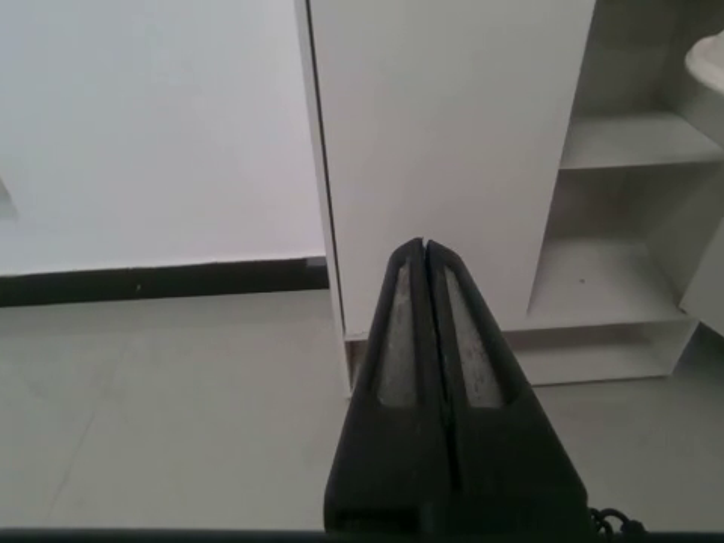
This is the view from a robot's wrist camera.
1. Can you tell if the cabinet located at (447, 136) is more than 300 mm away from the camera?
Yep
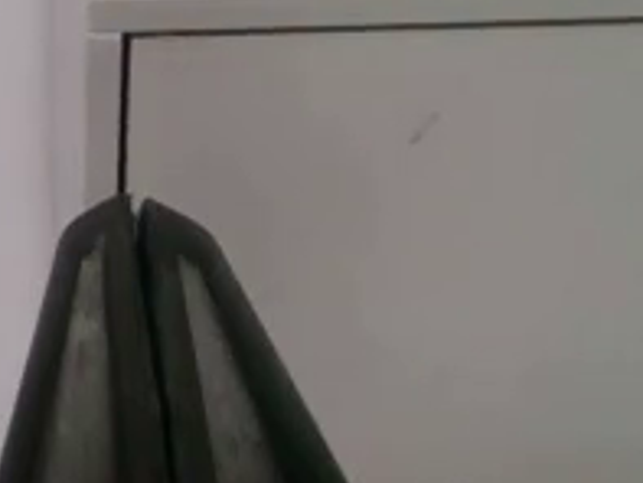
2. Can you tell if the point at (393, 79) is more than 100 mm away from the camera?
Yep
